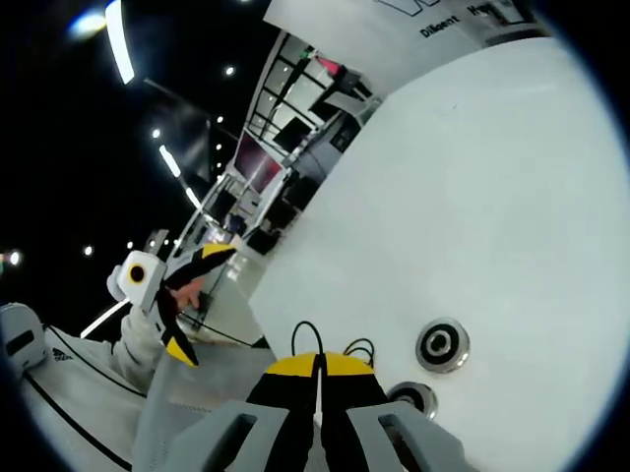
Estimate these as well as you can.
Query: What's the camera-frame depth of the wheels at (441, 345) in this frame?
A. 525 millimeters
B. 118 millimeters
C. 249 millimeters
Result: B. 118 millimeters
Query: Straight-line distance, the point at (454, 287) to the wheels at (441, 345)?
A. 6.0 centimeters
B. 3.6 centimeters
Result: A. 6.0 centimeters
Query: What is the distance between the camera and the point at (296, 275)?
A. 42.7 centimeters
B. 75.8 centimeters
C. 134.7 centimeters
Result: A. 42.7 centimeters
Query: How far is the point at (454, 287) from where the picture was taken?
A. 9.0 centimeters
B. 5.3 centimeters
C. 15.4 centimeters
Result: C. 15.4 centimeters
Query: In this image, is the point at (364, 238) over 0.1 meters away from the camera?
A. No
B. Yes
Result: B. Yes
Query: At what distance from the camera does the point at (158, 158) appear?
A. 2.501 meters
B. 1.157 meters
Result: A. 2.501 meters
